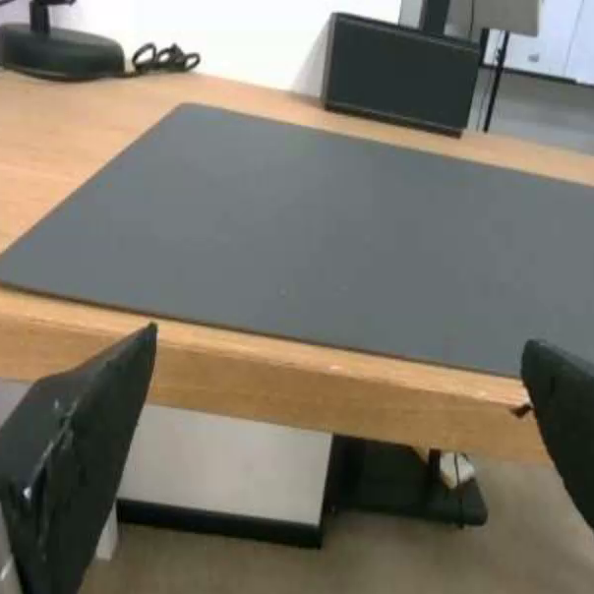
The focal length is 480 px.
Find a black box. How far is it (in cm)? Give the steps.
Position in the image: (394, 74)
Endpoints: (325, 59), (473, 90)
Apparent size = sqrt((473 - 325)^2 + (90 - 59)^2) = 151 px
Physical size: about 20.8 cm
Distance = focal length * physical size / apparent size = 480 * 20.8 / 151 = 66.1 cm
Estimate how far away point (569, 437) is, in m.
0.110
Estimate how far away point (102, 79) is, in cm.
60.0
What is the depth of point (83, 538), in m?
0.093
